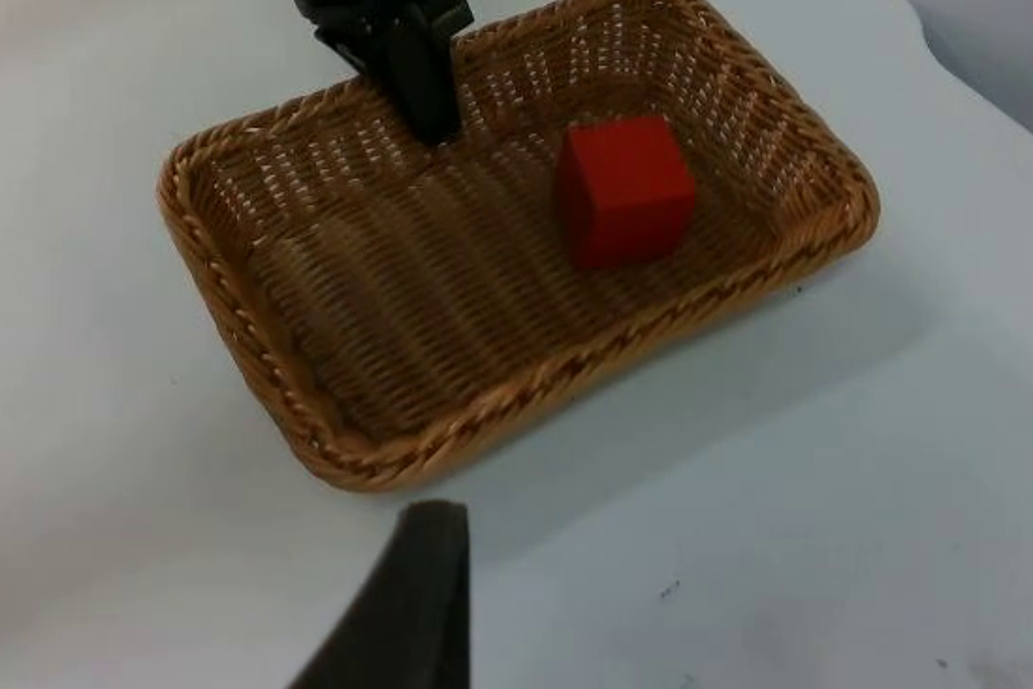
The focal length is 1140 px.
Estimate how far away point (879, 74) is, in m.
0.670
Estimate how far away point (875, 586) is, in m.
0.487
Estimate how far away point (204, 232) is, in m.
0.477
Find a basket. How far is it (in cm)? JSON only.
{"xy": [397, 302], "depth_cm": 53.2}
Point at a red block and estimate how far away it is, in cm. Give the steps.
Pixel: (623, 181)
Edges: (614, 122), (634, 262)
Apparent size = sqrt((634 - 614)**2 + (262 - 122)**2) = 141 px
Actual size ~ 6.8 cm
Depth = focal length * actual size / apparent size = 1140 * 6.8 / 141 = 55.0 cm
